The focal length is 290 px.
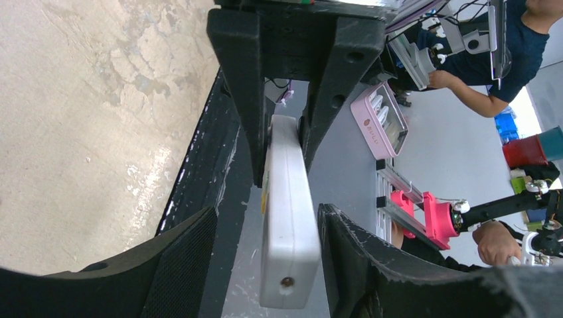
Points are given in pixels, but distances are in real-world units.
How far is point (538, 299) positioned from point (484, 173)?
102.97 inches

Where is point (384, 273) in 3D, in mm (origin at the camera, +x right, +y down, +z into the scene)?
(22, 25, 63)

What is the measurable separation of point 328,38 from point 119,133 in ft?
0.97

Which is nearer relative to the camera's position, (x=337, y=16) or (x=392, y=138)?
(x=337, y=16)

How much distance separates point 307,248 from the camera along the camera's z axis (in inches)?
3.94

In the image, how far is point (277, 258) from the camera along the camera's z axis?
3.92 inches

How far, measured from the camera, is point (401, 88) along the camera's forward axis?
138.4 centimetres

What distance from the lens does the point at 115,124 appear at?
329 millimetres

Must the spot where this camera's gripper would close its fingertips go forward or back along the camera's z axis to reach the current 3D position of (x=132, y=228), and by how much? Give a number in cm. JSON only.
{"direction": "forward", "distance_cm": 16.6}

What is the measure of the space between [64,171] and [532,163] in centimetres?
286.2

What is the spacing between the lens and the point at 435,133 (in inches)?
87.67

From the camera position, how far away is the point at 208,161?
0.41m

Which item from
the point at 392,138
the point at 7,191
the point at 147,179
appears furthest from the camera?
the point at 392,138

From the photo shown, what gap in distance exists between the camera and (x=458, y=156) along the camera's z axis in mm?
2172

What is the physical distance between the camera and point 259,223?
0.44m

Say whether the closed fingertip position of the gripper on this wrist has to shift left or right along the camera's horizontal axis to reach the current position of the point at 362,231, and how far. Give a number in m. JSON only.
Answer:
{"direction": "right", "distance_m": 0.036}

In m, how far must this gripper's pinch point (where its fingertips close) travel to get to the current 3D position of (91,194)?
0.24

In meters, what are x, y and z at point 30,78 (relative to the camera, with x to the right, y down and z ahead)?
(-0.254, -0.083, 0.281)

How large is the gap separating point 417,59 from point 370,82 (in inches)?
23.14

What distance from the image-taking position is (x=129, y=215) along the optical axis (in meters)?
0.32

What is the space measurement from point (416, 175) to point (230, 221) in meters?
1.82

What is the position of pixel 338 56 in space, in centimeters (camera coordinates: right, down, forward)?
(2.2, -4.4, 12.0)

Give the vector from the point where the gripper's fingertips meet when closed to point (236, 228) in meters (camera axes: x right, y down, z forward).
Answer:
(-0.063, 0.072, 0.257)

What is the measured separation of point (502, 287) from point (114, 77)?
0.40 meters

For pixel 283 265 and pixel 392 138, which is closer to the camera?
pixel 283 265

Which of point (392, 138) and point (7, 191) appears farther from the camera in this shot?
point (392, 138)

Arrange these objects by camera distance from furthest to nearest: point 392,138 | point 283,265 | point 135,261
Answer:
point 392,138
point 283,265
point 135,261
